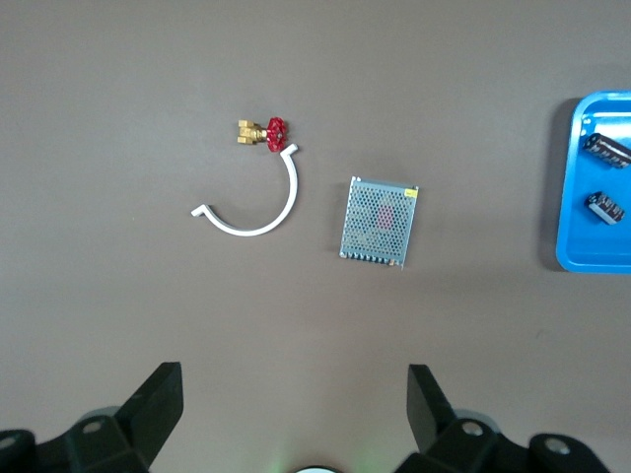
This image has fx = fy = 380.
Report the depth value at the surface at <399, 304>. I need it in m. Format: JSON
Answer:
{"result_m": 0.63}
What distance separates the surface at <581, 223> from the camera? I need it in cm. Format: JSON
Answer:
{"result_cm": 59}
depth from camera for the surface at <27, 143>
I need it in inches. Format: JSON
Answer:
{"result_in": 25}
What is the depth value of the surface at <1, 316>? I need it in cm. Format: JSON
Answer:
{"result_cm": 69}
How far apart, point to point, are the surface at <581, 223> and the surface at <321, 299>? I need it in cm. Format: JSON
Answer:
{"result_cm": 43}
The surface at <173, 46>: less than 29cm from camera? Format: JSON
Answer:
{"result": false}
